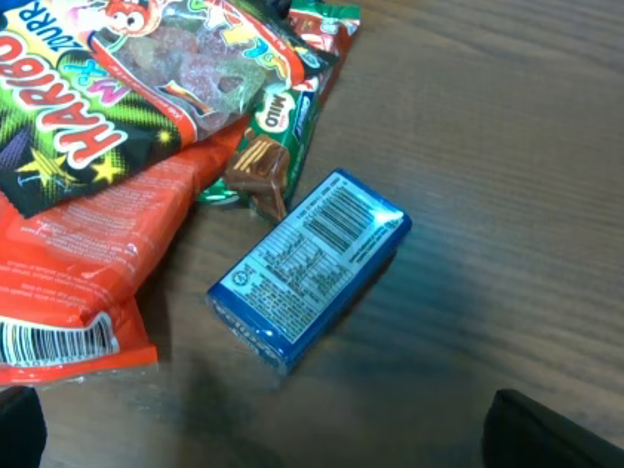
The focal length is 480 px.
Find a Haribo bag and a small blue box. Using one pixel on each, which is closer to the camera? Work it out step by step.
Haribo bag: at (100, 77), depth ≈ 20.2 cm
Small blue box: at (280, 296), depth ≈ 16.9 cm
Comparison: 16.9 < 20.2
Answer: small blue box
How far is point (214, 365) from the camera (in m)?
0.180
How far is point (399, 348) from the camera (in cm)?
18.5
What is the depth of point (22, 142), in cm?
17.4
